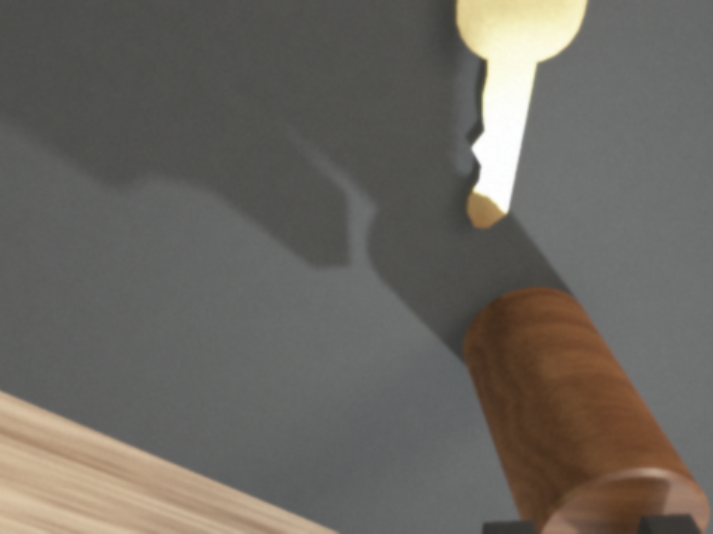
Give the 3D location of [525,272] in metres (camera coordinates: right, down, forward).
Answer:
(0.035, 0.001, 0.148)

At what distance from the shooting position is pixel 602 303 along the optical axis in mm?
153

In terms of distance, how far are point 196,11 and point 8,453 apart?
0.111 metres

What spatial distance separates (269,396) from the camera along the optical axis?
6.25 inches

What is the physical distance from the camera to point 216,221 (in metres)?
0.136

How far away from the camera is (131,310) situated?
14.4 cm

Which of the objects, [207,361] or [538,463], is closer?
[538,463]

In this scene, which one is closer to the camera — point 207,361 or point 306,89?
point 306,89

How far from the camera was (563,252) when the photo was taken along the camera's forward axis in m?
0.146

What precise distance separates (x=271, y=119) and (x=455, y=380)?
0.240 feet

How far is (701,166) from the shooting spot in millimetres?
139

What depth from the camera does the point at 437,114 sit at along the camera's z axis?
0.129 m

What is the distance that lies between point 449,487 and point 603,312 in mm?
60

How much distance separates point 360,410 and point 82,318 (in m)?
0.064

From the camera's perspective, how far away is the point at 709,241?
5.80 inches

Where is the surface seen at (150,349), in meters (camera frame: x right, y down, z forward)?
(-0.044, 0.018, 0.150)
